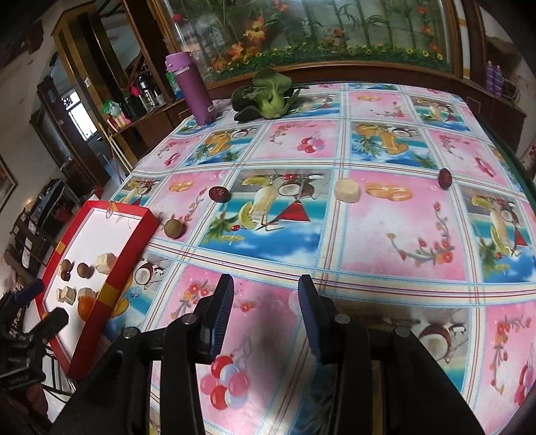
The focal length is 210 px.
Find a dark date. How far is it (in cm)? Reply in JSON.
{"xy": [219, 193], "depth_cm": 23.9}
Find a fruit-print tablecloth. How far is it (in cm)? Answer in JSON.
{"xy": [385, 234], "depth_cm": 16.2}
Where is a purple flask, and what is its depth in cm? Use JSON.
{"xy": [194, 90], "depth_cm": 41.1}
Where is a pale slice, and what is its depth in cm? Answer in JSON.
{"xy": [347, 190], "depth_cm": 18.7}
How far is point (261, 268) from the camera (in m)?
0.176
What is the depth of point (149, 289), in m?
0.192
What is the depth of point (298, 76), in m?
0.952
